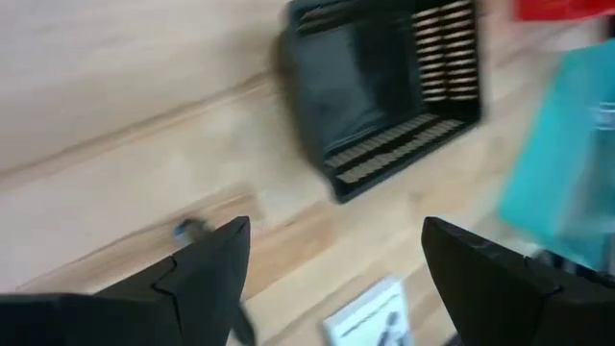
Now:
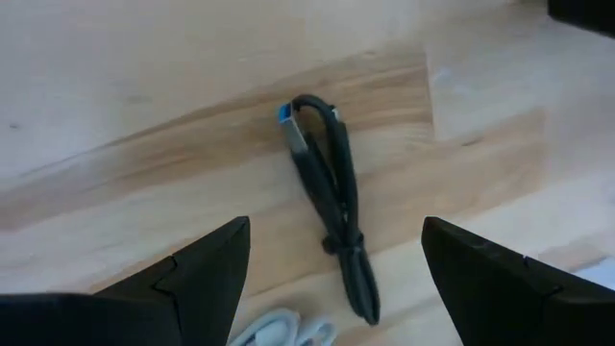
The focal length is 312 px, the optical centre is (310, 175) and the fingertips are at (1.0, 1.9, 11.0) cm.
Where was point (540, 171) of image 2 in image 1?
[333, 232]
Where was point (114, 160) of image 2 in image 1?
[79, 270]
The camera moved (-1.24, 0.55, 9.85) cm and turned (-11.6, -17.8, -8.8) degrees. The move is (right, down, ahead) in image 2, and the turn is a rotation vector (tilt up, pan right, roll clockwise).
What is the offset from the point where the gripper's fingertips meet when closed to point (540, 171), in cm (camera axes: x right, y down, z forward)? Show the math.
Match in image 1: (333, 232)
Lens distortion: small
With the camera's turn undone = (333, 232) rotated by (11.6, 17.8, 8.8) degrees = (430, 180)
Disparity in x = 430 − 540 = -110 px
Pixels from centre = 430 − 310 = 120 px
Depth = (focal length × move right − pixels from centre × move ahead) ÷ disparity = (312 × (-1.24) − 120 × 9.85) ÷ (-110) = (-386.88 − 1182) ÷ (-110) = -1568.88 ÷ (-110) = 14.3 cm
Right of the camera ≈ 10.7 cm
Down from the camera ≈ -0.2 cm
From the fingertips = (right, down, depth) − fingertips = (10.7, -0.2, 14.3) − (1.0, 1.9, 11.0) = (9.7, -2.1, 3.3) cm
Between the fingers? no
